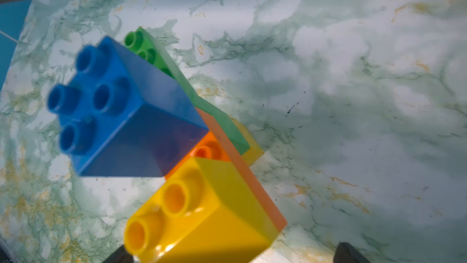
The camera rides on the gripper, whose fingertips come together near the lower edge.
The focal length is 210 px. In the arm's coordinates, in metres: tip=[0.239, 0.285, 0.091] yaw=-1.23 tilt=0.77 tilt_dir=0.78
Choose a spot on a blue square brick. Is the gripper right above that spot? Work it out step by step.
Blue square brick: pixel (126, 117)
Where the gripper would land: (229, 256)
Error right in the picture ≈ -0.007 m
Error up in the picture ≈ 0.046 m
Picture right, in the arm's axes = (cos(yaw), sin(yaw)) = (cos(-1.23), sin(-1.23)) = (0.334, -0.942)
Picture up, in the arm's axes = (-sin(yaw), cos(yaw)) = (0.942, 0.334)
Move = error right × picture right + error up × picture up = -0.007 × (0.334, -0.942) + 0.046 × (0.942, 0.334) = (0.041, 0.022) m
Target = tip + move = (0.239, 0.285) + (0.041, 0.022) = (0.280, 0.307) m
Distance to move = √(0.041² + 0.022²) = 0.047 m
Lined up (within 0.02 m)? 0.047 ≥ 0.02, so no
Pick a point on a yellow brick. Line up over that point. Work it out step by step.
Yellow brick: pixel (203, 226)
Where the gripper would land: (229, 256)
Error right in the picture ≈ 0.010 m (measured in the arm's xy plane; from this camera angle, the point appears left of the landing spot)
Error up in the picture ≈ 0.019 m
Picture right, in the arm's axes = (cos(yaw), sin(yaw)) = (cos(-1.23), sin(-1.23)) = (0.334, -0.942)
Picture up, in the arm's axes = (-sin(yaw), cos(yaw)) = (0.942, 0.334)
Move = error right × picture right + error up × picture up = 0.010 × (0.334, -0.942) + 0.019 × (0.942, 0.334) = (0.021, -0.003) m
Target = tip + move = (0.239, 0.285) + (0.021, -0.003) = (0.260, 0.282) m
Distance to move = √(0.021² + (-0.003)²) = 0.021 m
Already lined up (within 0.02 m)? 0.021 ≥ 0.02, so no
